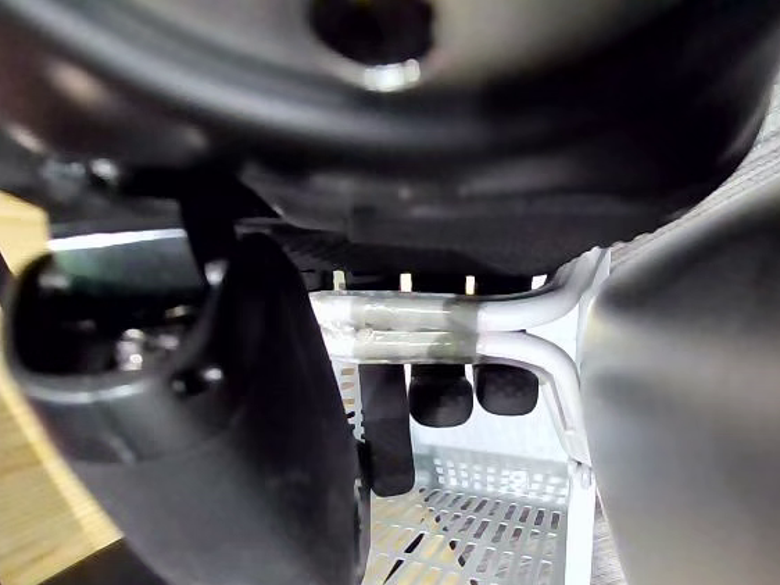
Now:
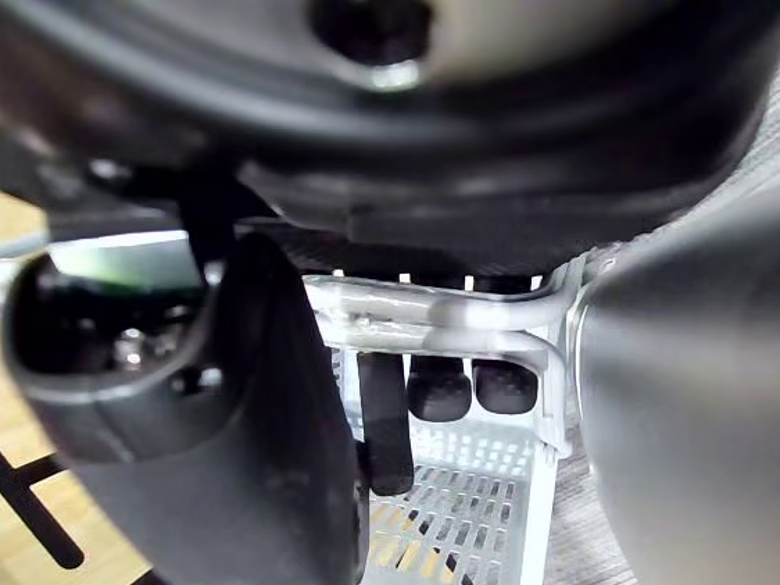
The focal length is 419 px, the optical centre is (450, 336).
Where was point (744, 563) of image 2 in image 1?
out of view
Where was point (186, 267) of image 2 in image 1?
moved
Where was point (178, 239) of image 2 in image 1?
moved
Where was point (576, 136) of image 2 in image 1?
on the gripper
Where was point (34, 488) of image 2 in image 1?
hidden
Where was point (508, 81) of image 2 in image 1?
on the gripper
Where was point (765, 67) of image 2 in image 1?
on the gripper
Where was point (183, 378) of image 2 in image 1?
on the gripper
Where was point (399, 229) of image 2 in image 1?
on the gripper
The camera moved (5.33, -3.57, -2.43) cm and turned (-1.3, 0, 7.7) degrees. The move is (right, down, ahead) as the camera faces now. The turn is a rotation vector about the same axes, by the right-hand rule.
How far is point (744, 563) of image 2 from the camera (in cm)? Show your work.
Match in image 1: out of view, so can't triangulate
Estimated depth ≈ 6.9 cm
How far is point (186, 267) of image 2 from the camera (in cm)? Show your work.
Match in image 1: it moved, so can't triangulate
Estimated depth ≈ 5.2 cm
